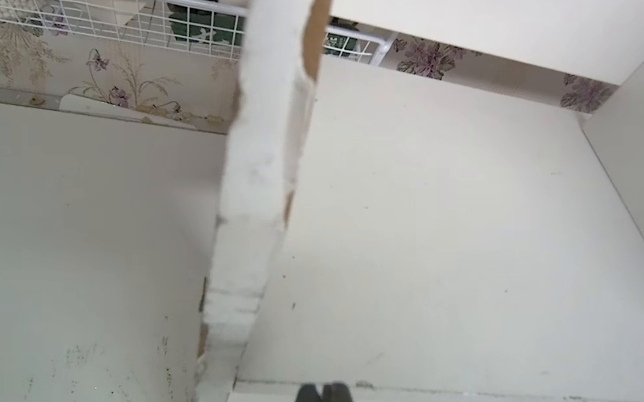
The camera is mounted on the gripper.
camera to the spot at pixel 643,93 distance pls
21cm
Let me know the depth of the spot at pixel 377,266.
16cm
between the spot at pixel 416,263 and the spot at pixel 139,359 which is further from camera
the spot at pixel 139,359
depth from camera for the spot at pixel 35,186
41cm
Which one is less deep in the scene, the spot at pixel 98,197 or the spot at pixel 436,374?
the spot at pixel 436,374
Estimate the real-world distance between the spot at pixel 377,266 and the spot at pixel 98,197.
35cm
